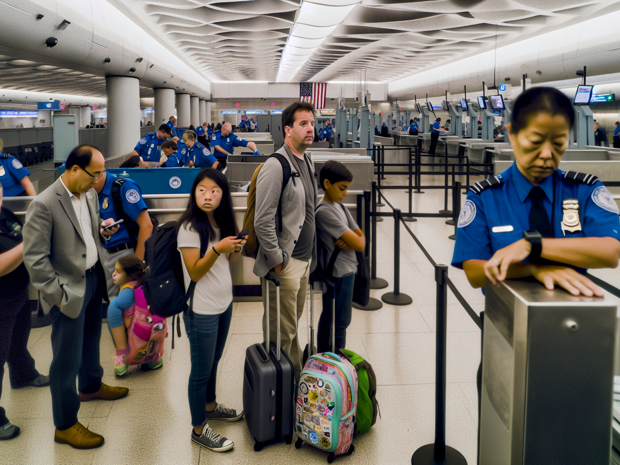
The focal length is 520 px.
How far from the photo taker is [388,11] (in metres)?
16.8

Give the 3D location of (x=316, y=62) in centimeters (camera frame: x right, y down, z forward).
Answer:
(38, -951, 2923)

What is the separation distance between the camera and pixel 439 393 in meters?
2.75

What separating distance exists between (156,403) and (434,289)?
3.65 metres

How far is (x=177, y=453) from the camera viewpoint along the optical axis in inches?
119

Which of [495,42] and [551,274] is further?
[495,42]

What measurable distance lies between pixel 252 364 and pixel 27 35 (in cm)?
726

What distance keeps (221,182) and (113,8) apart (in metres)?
12.2

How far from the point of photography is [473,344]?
4467 mm

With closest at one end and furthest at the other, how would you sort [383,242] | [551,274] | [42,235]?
[551,274], [42,235], [383,242]

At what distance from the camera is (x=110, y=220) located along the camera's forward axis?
3726 mm

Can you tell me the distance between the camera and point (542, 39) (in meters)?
19.2

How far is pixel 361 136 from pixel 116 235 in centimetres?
1433

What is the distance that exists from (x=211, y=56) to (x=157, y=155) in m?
17.5

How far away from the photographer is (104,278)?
319 cm

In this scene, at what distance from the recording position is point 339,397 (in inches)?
109

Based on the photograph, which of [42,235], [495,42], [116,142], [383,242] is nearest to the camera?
[42,235]

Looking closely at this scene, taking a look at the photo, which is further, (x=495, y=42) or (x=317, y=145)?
(x=495, y=42)

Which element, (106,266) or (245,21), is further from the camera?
(245,21)

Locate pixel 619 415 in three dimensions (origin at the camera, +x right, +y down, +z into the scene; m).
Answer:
(1.19, 0.70, 2.00)

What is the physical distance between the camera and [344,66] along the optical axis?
31.7 m

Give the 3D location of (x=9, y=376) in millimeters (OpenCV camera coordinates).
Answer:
(-2212, 1057, 3833)

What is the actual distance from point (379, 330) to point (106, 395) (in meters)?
2.41
